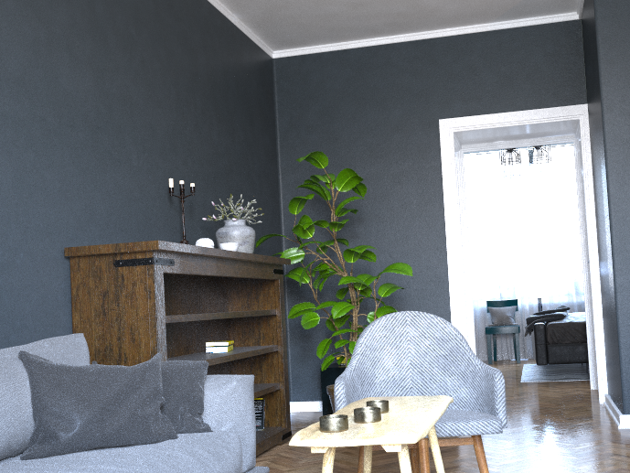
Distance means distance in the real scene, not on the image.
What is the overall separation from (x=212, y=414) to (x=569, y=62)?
4.43m

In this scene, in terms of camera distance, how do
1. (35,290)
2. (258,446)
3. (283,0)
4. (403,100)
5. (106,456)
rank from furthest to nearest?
(403,100), (283,0), (258,446), (35,290), (106,456)

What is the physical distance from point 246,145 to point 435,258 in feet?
5.67

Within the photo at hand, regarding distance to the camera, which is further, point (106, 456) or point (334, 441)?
point (106, 456)

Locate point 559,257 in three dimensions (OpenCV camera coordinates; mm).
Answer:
(3193, 275, 10482)

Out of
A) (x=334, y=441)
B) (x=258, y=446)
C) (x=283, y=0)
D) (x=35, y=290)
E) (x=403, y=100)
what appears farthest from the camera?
(x=403, y=100)

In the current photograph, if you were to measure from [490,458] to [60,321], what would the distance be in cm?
227

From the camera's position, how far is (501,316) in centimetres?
1033

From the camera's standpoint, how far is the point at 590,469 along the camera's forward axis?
379 cm

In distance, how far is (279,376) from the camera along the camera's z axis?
517 cm

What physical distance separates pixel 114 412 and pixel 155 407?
0.16 meters

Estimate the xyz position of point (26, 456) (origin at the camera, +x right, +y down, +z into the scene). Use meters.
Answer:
(-0.90, 0.69, 2.54)

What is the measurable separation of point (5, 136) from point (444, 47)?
408 centimetres

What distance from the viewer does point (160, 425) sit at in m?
2.81

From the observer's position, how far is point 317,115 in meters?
6.75

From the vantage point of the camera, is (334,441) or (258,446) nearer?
(334,441)

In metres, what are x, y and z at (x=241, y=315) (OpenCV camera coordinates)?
(-0.41, 0.45, 4.61)

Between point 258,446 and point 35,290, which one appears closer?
point 35,290

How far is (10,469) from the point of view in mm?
2427

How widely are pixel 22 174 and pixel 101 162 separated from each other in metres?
0.66

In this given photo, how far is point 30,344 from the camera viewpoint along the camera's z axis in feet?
9.78

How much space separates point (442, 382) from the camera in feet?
10.7

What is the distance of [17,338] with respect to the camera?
10.7ft
